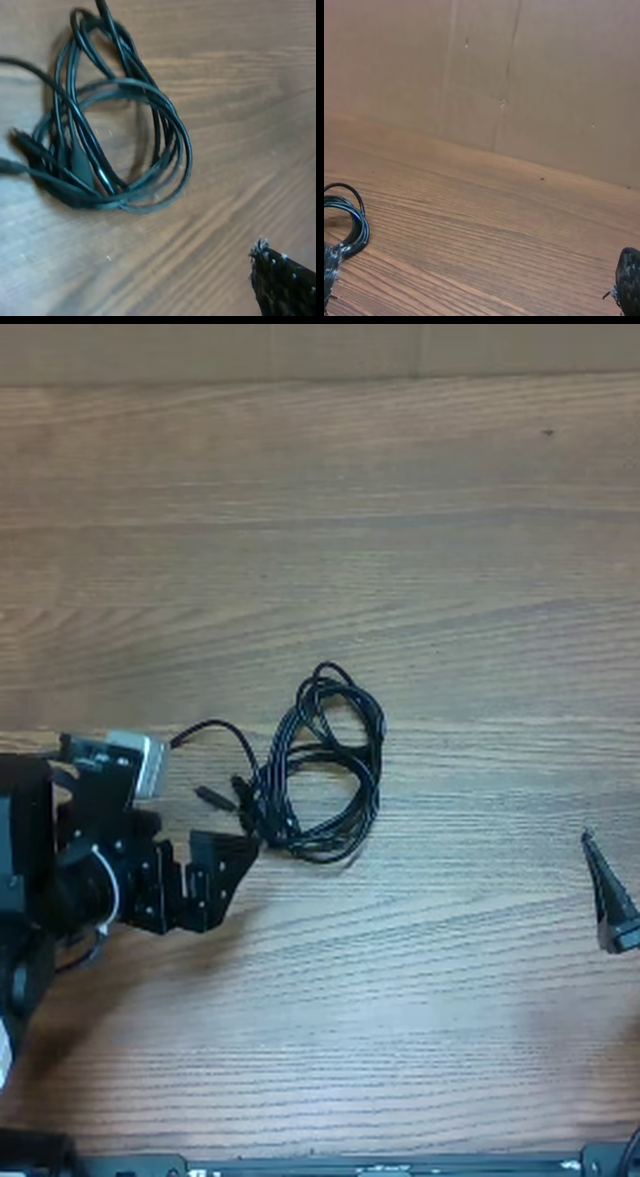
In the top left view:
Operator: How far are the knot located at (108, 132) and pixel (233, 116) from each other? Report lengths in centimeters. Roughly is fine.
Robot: 17 centimeters
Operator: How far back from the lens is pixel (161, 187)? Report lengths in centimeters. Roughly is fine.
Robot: 24 centimeters
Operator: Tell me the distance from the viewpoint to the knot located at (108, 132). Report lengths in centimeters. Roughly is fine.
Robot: 24 centimeters
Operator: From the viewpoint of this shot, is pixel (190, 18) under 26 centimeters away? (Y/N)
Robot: N
